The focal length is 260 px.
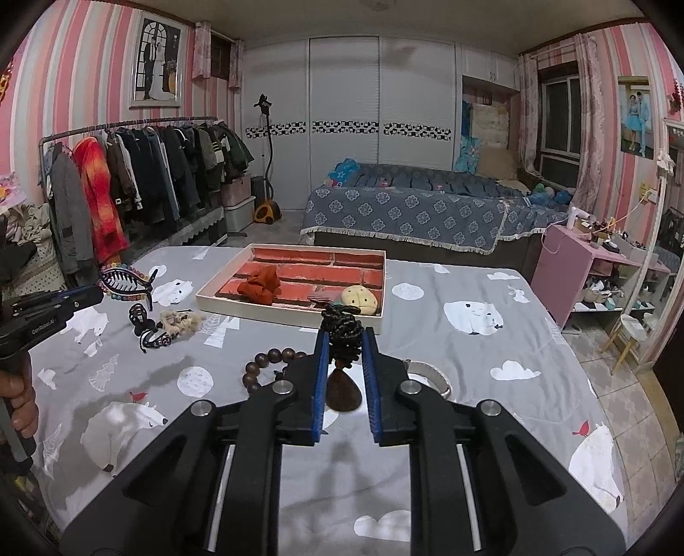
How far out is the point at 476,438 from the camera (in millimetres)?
53

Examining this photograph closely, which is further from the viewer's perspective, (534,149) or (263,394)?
(534,149)

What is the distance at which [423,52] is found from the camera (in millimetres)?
2412

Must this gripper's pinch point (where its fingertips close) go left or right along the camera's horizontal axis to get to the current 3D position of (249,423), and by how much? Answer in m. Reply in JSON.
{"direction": "left", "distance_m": 0.024}

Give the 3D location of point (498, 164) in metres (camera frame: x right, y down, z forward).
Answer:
(2.115, -1.447, 2.901)

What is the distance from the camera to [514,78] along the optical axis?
2.262 metres

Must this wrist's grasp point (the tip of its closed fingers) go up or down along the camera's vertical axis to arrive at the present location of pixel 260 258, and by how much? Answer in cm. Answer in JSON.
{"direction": "up", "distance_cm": 6.9}

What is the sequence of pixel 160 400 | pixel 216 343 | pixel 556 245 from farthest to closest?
pixel 556 245, pixel 216 343, pixel 160 400

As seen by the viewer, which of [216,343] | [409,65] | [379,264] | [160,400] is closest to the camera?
[160,400]

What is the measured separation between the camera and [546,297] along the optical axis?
1429mm

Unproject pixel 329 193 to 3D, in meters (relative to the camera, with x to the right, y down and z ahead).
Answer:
(-0.070, -0.476, 1.547)

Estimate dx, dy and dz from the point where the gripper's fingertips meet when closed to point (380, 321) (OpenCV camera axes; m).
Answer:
(0.056, 0.036, 0.254)

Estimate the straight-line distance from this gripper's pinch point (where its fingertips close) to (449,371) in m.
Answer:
0.253

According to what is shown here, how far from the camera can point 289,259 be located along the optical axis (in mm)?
621

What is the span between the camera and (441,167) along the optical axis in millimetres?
3163

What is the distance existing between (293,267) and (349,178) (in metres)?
2.265

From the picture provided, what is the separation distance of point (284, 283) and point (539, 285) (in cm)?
183.9

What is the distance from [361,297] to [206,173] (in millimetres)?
2202

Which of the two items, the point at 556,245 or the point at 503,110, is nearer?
the point at 556,245

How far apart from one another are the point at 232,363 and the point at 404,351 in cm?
24.6

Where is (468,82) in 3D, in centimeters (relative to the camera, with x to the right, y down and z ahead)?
(171.7, -256.9, 258.2)

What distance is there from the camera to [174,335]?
370 mm

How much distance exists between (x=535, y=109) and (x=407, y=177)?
1967mm

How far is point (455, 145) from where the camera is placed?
298.3 centimetres

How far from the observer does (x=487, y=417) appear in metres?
0.054

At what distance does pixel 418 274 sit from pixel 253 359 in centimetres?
37.6

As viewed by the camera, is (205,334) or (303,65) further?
(303,65)
